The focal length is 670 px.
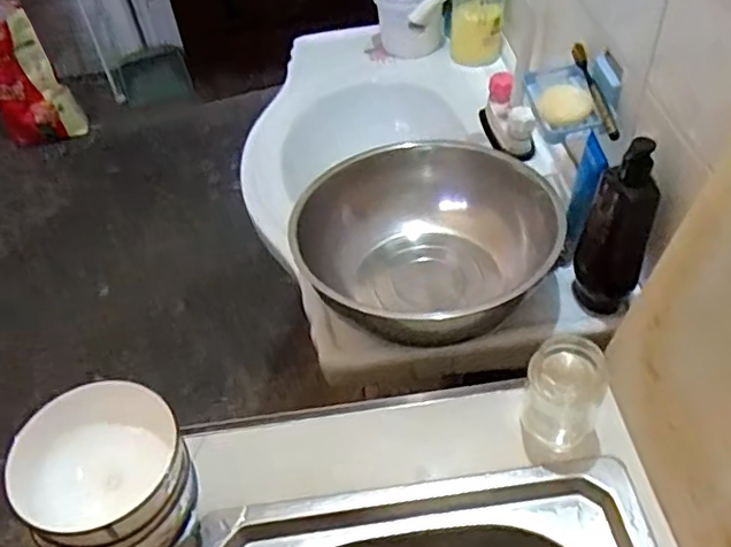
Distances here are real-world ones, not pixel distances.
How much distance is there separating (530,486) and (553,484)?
0.071 feet

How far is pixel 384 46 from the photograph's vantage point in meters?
1.270

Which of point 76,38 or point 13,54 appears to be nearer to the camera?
point 13,54

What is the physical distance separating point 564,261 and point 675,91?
23.8 cm

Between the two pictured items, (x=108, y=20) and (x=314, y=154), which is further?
(x=108, y=20)

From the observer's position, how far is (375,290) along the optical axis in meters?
0.892

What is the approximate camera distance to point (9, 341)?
2.005 meters

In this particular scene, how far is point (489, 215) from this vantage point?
2.773 ft

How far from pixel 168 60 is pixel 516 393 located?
7.753 ft

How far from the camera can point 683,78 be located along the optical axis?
71.6 cm

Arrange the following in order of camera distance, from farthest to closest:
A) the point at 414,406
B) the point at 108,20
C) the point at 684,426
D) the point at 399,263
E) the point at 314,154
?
the point at 108,20 > the point at 314,154 > the point at 399,263 > the point at 414,406 > the point at 684,426

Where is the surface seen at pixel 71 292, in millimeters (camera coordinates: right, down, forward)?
(-909, 59, 2077)

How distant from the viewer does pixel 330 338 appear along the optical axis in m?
0.809

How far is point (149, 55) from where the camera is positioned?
2593mm

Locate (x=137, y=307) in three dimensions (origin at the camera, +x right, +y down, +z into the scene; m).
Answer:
(-0.692, 0.103, 2.035)

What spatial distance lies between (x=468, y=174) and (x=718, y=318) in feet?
1.309

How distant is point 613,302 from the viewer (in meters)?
0.774

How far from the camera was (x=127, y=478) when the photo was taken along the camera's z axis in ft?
1.876

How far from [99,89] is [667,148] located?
2.320 metres

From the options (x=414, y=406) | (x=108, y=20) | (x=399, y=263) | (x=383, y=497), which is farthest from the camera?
(x=108, y=20)

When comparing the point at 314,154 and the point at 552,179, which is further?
the point at 314,154

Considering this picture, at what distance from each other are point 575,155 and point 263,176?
1.838 feet

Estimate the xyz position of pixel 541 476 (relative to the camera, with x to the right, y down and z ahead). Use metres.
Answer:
(0.169, 0.194, 0.641)
